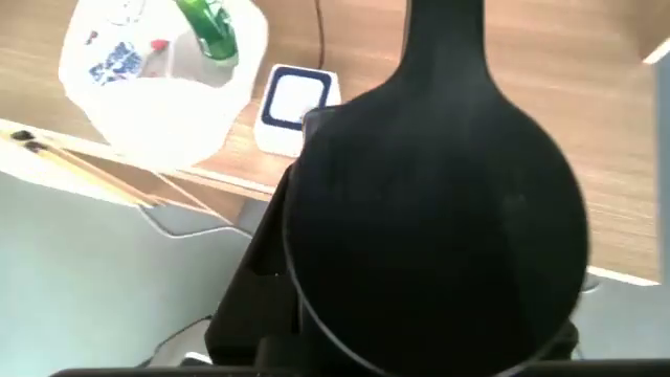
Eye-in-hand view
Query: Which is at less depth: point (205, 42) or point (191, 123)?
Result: point (191, 123)
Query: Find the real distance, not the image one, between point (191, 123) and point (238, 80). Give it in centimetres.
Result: 8.5
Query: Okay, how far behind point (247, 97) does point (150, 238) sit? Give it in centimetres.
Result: 77.7
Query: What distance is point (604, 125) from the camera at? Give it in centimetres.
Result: 48.3
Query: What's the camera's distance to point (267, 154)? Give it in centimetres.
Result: 50.9
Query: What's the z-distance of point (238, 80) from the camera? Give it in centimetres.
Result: 43.8
